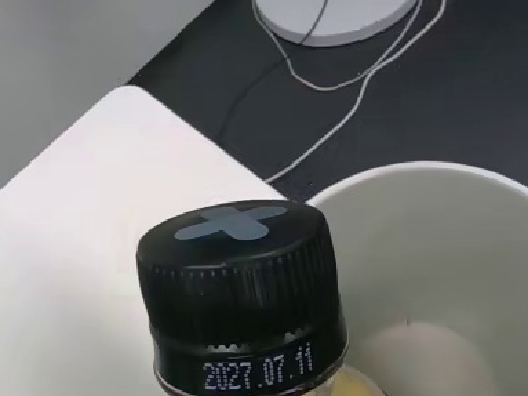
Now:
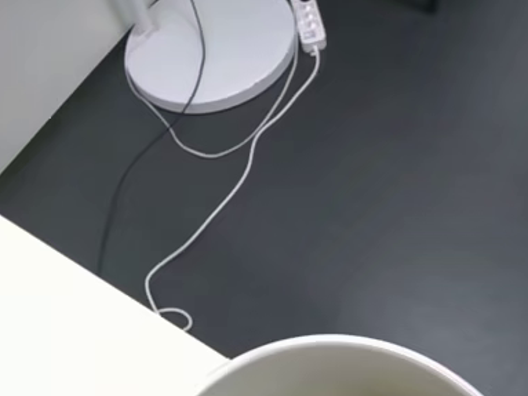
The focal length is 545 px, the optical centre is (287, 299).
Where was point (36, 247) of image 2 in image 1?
[173, 122]
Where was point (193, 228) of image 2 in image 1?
[296, 155]
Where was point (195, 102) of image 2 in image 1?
[314, 35]
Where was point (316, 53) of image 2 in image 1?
out of view
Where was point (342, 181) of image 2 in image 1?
[448, 127]
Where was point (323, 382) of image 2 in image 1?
[426, 224]
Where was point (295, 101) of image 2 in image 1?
[414, 43]
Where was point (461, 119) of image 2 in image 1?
out of view
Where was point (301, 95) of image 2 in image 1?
[420, 38]
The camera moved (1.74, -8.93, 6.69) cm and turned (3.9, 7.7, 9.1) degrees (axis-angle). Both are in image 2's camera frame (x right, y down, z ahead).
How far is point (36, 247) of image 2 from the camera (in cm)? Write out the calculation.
Match in image 1: (173, 122)
Lens distortion: small
With the camera's turn undone = (173, 122) rotated by (-3.9, -7.7, -9.1) degrees = (72, 182)
Parallax in y = 182 - 247 = -65 px
Pixels from centre = 182 - 299 = -117 px
Depth = (focal length * move down - pixels from centre * move ahead) / parallax = (545 * (-8.93) - (-117) * 6.69) / (-65) = (-4866.85 - (-782.73)) / (-65) = -4084.12 / (-65) = 62.8 cm
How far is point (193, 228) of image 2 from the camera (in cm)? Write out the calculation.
Match in image 1: (296, 155)
Lens distortion: small
With the camera's turn undone = (296, 155) rotated by (-3.9, -7.7, -9.1) degrees = (203, 199)
Parallax in y = 199 - 228 = -29 px
Pixels from centre = 199 - 299 = -100 px
Depth = (focal length * move down - pixels from centre * move ahead) / parallax = (545 * (-8.93) - (-100) * 6.69) / (-29) = (-4866.85 - (-669)) / (-29) = -4197.85 / (-29) = 144.8 cm
